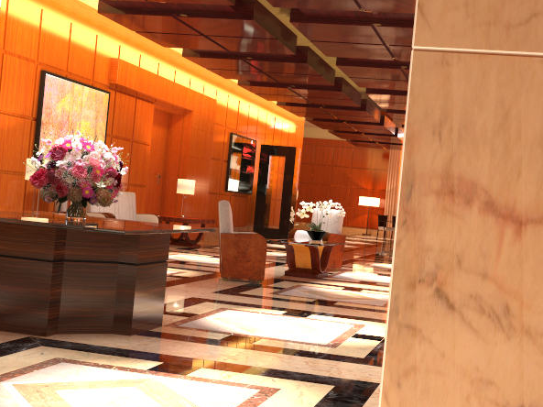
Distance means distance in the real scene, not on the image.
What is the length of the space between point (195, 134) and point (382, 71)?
557 cm

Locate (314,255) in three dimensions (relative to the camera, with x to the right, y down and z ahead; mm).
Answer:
(594, 711, 11134)

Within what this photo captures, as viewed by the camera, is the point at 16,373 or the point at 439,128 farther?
the point at 16,373

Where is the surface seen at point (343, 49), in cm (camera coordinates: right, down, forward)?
(104, -222, 1164)

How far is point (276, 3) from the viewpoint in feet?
30.8

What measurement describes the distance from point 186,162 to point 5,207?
6050 millimetres

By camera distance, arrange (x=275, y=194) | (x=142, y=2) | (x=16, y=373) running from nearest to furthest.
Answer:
1. (x=16, y=373)
2. (x=142, y=2)
3. (x=275, y=194)

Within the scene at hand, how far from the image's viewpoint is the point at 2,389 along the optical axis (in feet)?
13.1

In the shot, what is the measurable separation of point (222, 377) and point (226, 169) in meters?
15.5

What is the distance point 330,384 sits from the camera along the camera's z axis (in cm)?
461

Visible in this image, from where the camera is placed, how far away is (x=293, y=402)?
4.13 m

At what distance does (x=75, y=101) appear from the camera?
12.9m

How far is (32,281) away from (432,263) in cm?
490

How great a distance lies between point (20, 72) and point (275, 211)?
529 inches

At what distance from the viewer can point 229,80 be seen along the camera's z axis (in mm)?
19660

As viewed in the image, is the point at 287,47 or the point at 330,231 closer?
the point at 287,47

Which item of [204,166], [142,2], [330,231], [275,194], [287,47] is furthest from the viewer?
[275,194]

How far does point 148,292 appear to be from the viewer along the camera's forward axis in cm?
589

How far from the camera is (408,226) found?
88 cm

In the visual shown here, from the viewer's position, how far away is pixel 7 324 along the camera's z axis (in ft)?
18.0

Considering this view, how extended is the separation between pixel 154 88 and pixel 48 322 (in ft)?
34.0

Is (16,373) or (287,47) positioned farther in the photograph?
(287,47)

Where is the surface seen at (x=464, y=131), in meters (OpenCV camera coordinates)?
(0.21, -0.08, 0.86)
